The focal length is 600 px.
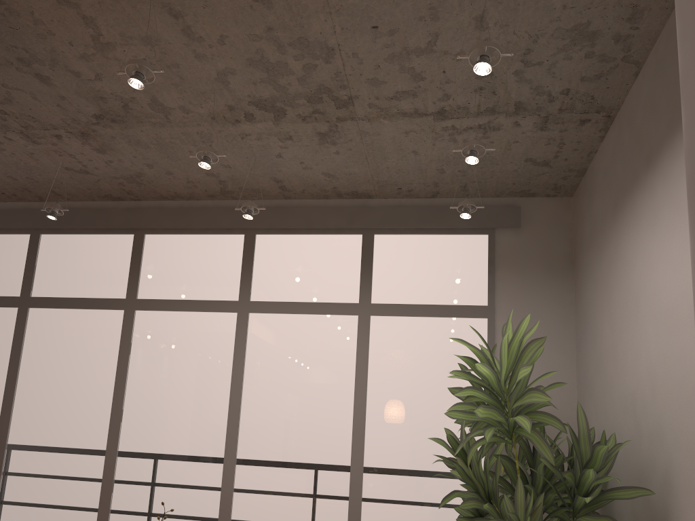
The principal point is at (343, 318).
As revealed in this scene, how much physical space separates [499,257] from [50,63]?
11.0 feet

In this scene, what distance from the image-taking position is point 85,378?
510cm

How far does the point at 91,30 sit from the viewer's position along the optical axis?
309 centimetres

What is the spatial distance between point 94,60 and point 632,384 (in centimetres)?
343

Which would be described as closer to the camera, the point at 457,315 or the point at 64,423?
the point at 457,315

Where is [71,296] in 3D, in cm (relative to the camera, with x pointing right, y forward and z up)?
(-240, 528, 19)

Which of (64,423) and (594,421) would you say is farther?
(64,423)

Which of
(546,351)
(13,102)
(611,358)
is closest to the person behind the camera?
(611,358)

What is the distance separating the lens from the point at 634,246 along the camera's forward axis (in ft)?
10.5

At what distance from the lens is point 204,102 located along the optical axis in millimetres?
3713

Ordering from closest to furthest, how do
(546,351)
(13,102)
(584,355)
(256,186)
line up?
(13,102) < (584,355) < (546,351) < (256,186)

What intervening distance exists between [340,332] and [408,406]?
0.80 meters

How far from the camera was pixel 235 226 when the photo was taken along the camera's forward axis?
513 cm

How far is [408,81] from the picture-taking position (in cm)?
338

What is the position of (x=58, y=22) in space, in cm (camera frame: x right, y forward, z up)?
(-145, 305, 151)

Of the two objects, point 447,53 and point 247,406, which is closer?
point 447,53

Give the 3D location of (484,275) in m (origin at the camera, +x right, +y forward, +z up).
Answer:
(1.12, 4.75, 0.34)

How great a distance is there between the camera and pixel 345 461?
4.62m

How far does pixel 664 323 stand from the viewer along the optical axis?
274 centimetres

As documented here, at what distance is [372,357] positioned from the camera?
476 cm

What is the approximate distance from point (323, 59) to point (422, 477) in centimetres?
298

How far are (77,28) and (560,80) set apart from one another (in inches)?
101

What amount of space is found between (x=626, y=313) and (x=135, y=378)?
377 cm
